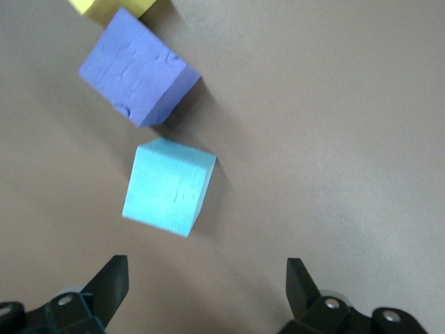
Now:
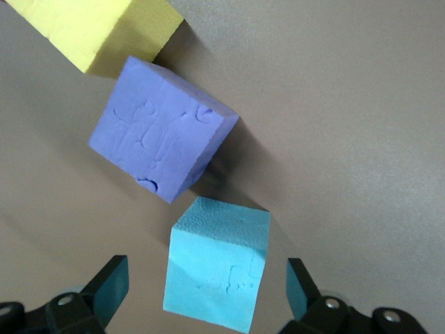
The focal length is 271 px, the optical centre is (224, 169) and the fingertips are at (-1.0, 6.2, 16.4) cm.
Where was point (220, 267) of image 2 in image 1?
[171, 181]
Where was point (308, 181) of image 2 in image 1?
[249, 135]
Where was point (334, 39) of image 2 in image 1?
[277, 25]
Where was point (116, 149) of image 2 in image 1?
[101, 78]
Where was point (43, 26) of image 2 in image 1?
out of view
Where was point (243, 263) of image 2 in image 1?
[189, 178]
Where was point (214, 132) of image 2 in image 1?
[178, 75]
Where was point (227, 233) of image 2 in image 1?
[180, 156]
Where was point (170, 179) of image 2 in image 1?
[140, 107]
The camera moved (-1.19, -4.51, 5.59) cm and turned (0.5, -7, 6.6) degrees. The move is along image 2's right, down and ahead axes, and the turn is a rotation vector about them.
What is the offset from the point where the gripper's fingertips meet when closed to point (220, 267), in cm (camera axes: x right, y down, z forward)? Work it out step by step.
Match in image 1: (171, 181)
Lens distortion: small
With the camera's turn undone = (171, 181) rotated by (-0.5, 7, -6.6) degrees = (206, 187)
Shift in y = 187 - 267 = -80 px
Pixels from centre = 187 - 169 = 18 px
Depth = (focal length * move down - pixels from centre * move ahead) / shift = (271 * (-4.51) - 18 * 5.59) / (-80) = (-1222.21 - 100.62) / (-80) = -1322.83 / (-80) = 16.5 cm
Right of the camera = (x - centre x) * depth / focal length = (220 - 224) * 16.5 / 271 = -0.2 cm
Down from the camera = (y - centre y) * depth / focal length = (267 - 169) * 16.5 / 271 = 6.0 cm
Offset = (right, down, depth) - fingertips = (-0.2, 6.0, 16.5) - (-1.0, 6.2, 16.4) = (0.8, -0.2, 0.1) cm
Between the fingers? yes
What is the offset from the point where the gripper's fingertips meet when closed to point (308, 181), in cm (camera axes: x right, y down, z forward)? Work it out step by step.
Match in image 1: (249, 135)
Lens distortion: small
With the camera's turn undone = (249, 135) rotated by (-0.5, 7, -6.6) degrees = (279, 132)
Shift in y = 132 - 181 = -49 px
Pixels from centre = 132 - 169 = -37 px
Depth = (focal length * move down - pixels from centre * move ahead) / shift = (271 * (-4.51) - (-37) * 5.59) / (-49) = (-1222.21 - (-206.83)) / (-49) = -1015.38 / (-49) = 20.7 cm
Right of the camera = (x - centre x) * depth / focal length = (308 - 224) * 20.7 / 271 = 6.4 cm
Down from the camera = (y - centre y) * depth / focal length = (181 - 169) * 20.7 / 271 = 0.9 cm
Offset = (right, down, depth) - fingertips = (6.4, 0.9, 20.7) - (-1.0, 6.2, 16.4) = (7.4, -5.3, 4.3) cm
Between the fingers? no
